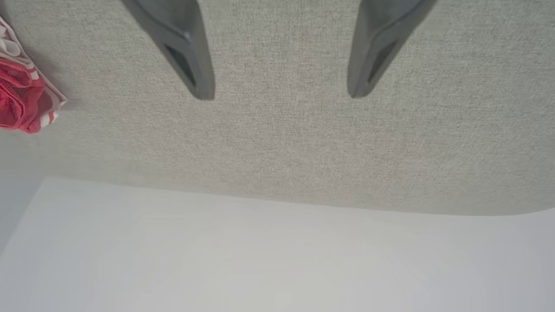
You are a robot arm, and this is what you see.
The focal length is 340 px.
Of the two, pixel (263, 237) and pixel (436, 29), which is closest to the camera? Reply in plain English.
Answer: I'd say pixel (436, 29).
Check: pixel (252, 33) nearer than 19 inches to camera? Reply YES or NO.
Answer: YES
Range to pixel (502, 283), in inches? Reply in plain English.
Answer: The camera is 23.4 inches from pixel (502, 283).
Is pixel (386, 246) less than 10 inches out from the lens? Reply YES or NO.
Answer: NO
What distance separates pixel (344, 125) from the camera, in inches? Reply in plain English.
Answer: It's roughly 11.8 inches from the lens.
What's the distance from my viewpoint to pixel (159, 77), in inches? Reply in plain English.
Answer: That's 10.7 inches.
